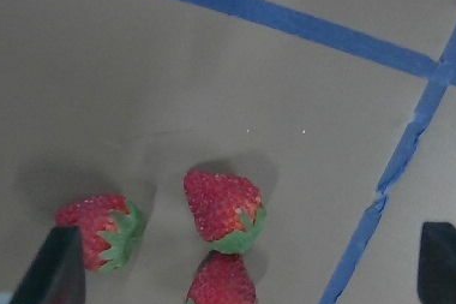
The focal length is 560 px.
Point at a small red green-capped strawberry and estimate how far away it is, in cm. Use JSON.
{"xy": [109, 220], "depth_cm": 22.4}
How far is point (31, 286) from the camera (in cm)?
11.5
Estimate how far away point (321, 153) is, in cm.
25.3
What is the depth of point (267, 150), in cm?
24.9
